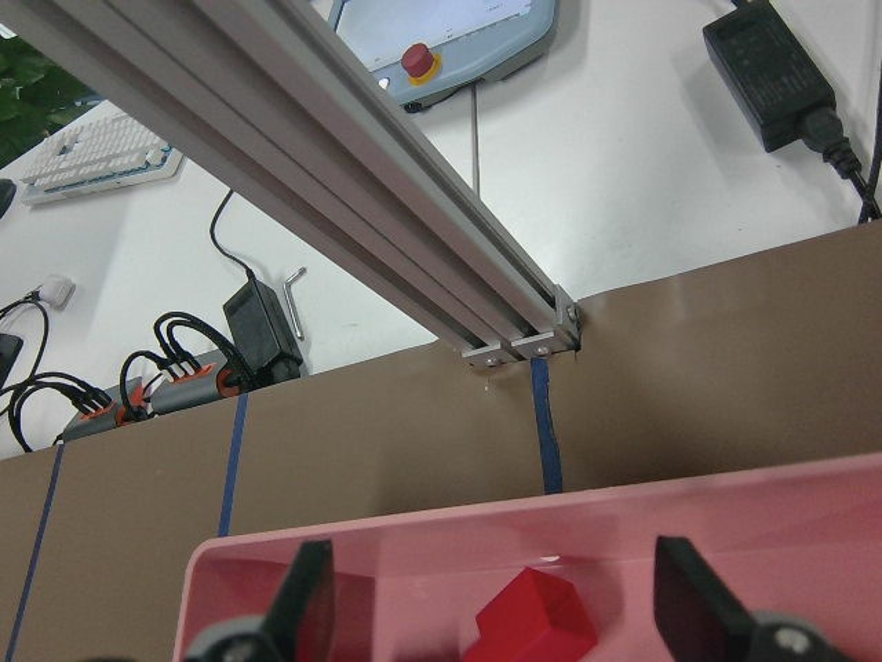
**Question:** Move the end effector until it points at the red block at (531, 622) — how far in each direction, sideways and vertical?
**Answer:** Right by 2.6 cm / down by 8.3 cm.

**Question:** What's the approach-axis offset to the red block at (531, 622) from the fingertips?
**Answer:** 11.3 cm.

